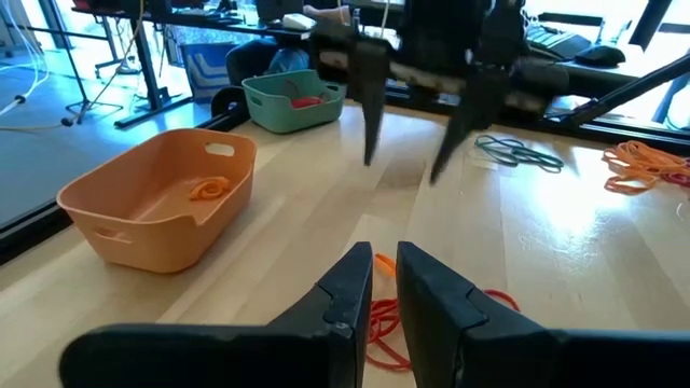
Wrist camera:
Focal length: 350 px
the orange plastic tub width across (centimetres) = 15.1
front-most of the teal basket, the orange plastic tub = orange plastic tub
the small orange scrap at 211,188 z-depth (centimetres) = 35.7
